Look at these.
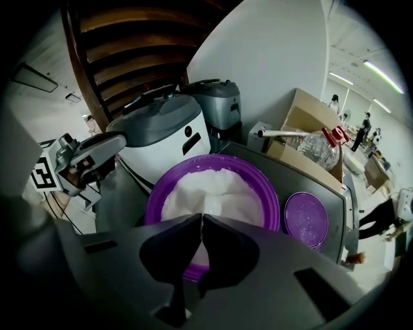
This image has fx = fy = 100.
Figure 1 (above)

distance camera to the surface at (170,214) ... 5.6 in
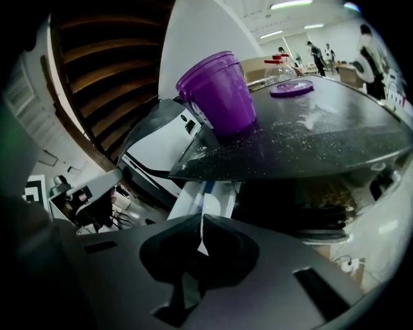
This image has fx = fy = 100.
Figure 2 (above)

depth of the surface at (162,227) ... 2.6 in
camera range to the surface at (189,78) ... 5.8 in
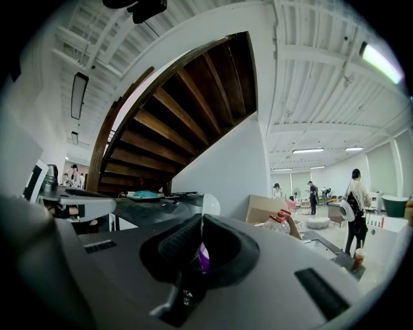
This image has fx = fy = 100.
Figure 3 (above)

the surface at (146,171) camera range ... 58.3 in
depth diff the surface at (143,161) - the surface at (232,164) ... -11.0 in
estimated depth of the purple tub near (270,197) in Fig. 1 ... 4.2 in
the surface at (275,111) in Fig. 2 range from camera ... 7.3 in
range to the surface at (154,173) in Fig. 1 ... 16.4 in
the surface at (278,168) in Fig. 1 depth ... 12.1 in
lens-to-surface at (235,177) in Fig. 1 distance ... 6.4 in
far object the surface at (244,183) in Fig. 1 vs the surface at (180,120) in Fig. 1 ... The surface at (180,120) in Fig. 1
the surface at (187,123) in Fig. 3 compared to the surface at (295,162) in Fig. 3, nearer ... The surface at (187,123) in Fig. 3
